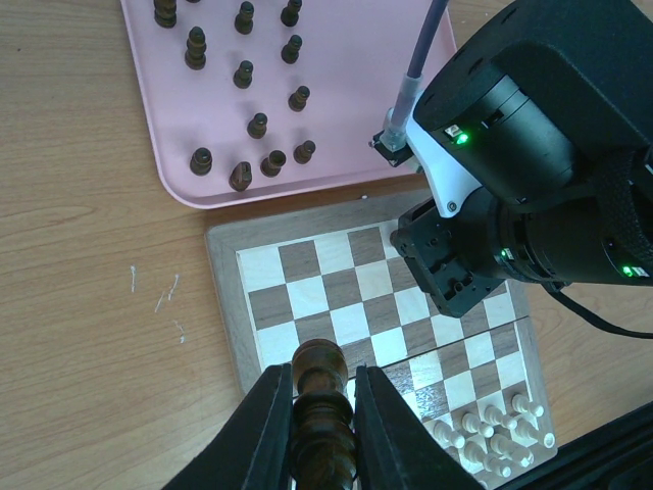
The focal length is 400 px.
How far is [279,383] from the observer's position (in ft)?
0.26

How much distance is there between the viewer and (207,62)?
332 mm

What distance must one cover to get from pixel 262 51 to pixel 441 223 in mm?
228

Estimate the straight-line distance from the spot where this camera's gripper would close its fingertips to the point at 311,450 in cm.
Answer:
3.9

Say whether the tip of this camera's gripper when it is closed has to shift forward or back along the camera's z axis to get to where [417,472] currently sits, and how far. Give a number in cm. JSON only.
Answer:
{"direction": "back", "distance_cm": 4.3}

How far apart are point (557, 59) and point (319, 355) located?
105mm

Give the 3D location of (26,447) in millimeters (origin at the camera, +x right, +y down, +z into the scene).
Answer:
(-204, 137, 271)

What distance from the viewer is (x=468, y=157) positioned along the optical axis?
0.15 meters

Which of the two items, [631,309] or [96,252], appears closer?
[96,252]

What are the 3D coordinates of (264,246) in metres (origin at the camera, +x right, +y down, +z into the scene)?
(-0.045, 0.000, 0.314)

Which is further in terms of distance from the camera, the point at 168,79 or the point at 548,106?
the point at 168,79

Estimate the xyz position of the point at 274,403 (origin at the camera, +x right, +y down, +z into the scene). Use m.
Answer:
(-0.008, 0.027, 0.070)

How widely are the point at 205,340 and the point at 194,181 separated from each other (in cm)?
12.8

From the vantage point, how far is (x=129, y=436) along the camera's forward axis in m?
0.29

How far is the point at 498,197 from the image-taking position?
0.17 meters

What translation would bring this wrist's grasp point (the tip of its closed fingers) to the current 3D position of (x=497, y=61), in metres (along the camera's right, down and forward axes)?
(0.054, -0.092, 0.028)

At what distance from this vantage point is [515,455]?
0.35 meters

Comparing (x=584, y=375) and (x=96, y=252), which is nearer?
(x=96, y=252)

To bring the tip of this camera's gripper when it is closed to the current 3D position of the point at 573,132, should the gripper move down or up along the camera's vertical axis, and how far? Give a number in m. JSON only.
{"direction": "up", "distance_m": 0.071}

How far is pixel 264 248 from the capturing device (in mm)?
314

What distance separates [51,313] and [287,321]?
6.67 inches

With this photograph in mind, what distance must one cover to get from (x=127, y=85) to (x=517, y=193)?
29.9 centimetres

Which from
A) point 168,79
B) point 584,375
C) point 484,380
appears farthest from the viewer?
point 584,375

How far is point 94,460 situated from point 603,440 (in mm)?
523

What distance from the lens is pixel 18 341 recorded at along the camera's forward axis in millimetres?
274

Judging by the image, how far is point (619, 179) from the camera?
12.6cm

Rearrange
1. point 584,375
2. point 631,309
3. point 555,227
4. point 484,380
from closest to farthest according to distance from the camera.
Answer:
point 555,227 < point 484,380 < point 584,375 < point 631,309
